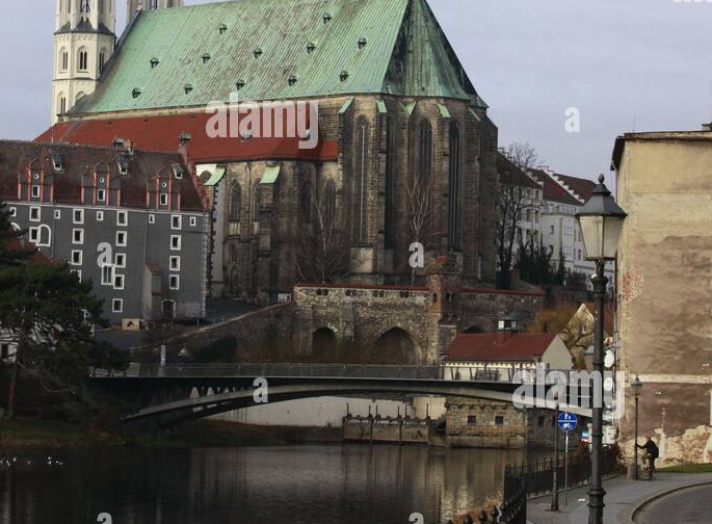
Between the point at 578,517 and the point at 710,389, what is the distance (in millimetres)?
26277

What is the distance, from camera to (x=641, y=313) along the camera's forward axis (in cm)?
7304

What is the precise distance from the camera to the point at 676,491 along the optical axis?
56.2 meters

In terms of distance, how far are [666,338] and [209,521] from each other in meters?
17.6

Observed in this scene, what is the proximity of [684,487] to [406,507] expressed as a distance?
14.5 meters

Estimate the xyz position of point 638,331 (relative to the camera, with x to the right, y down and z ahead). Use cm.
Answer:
(928, 226, 7293)

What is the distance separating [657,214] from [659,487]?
56.2ft

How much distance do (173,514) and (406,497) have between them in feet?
40.5

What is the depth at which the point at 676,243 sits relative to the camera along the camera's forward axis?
72.9 m

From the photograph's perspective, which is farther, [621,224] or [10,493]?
[10,493]

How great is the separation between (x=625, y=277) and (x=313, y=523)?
16.4 meters

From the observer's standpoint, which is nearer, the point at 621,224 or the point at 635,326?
the point at 621,224

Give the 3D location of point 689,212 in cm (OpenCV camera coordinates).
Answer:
(1095, -163, 7284)

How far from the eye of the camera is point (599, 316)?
91.7 ft

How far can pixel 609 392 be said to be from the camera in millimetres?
75627

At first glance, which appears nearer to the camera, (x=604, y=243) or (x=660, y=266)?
(x=604, y=243)

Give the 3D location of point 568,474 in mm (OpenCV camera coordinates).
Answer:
(5870, 5885, 61671)

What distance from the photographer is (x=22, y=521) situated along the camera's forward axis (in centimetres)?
6161

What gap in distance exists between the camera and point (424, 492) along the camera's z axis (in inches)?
3104

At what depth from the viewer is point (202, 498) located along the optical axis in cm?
7224

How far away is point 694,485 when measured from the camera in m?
59.3
